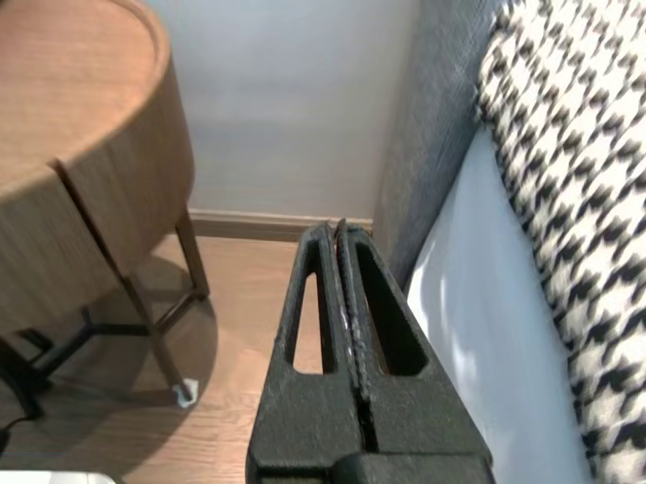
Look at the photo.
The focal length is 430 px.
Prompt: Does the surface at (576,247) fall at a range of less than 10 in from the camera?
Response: Yes.

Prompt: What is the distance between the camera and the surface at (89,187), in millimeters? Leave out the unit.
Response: 328

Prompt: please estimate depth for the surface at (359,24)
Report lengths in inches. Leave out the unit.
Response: 24.3

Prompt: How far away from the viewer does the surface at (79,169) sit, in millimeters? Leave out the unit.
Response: 314

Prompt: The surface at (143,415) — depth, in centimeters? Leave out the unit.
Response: 72.9

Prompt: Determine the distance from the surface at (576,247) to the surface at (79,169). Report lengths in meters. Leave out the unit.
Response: 0.325

